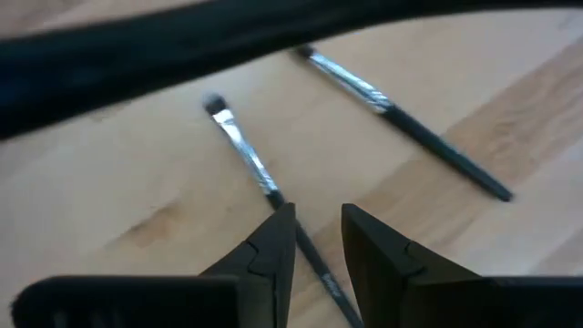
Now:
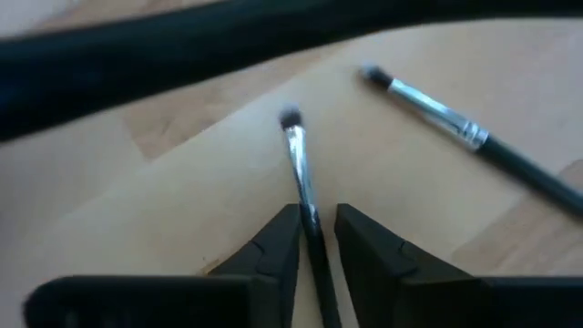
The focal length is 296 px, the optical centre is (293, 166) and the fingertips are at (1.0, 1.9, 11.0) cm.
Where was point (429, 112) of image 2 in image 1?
[340, 78]
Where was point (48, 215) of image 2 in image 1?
out of view
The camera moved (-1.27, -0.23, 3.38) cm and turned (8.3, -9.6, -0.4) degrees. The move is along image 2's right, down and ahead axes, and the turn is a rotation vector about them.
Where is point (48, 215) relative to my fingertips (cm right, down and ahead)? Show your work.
Same point in image 1: out of view, so can't triangulate
Depth ≈ 10.5 cm
Right of the camera = (x - centre x) * depth / focal length = (48 - 293) * 10.5 / 296 = -8.7 cm
Down from the camera = (y - centre y) * depth / focal length = (215 - 166) * 10.5 / 296 = 1.7 cm
From the fingertips = (right, down, depth) - fingertips = (-8.7, 1.7, 10.5) - (1.0, 1.9, 11.0) = (-9.7, -0.2, -0.5) cm
Would the fingertips close on that exact spot? no
